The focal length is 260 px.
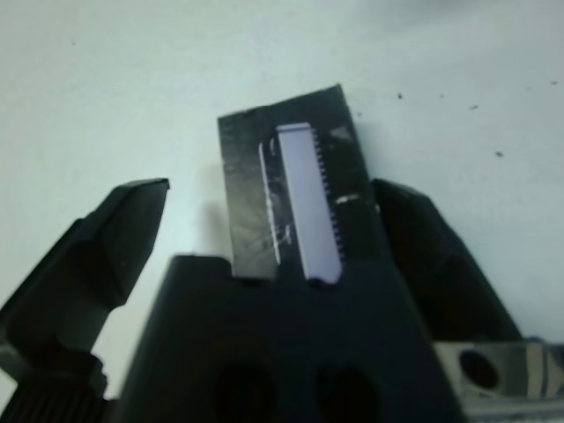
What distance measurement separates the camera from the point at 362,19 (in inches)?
4.69

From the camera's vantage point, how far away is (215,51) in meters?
0.129

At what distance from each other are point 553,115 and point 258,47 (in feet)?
0.417

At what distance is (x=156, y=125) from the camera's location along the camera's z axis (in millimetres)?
126

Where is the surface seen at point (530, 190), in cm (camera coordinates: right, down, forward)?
(9.5, -0.8, 9.2)

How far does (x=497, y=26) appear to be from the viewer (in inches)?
4.24

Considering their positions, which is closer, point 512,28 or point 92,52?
point 512,28

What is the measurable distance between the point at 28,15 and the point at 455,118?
10.31 inches

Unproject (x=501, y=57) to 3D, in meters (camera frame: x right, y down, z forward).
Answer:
(0.097, -0.065, 0.105)

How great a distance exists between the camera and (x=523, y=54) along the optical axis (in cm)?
10.3

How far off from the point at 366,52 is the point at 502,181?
7.7 centimetres

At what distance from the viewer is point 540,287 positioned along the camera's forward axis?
0.280 feet

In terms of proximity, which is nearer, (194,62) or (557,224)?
(557,224)

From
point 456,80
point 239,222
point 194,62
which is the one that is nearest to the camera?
point 239,222

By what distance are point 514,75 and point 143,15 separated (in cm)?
18.4

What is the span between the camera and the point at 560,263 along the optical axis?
0.281 feet

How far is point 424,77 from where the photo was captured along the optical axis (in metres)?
0.108

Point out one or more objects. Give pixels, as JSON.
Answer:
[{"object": "lid", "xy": [291, 185]}]
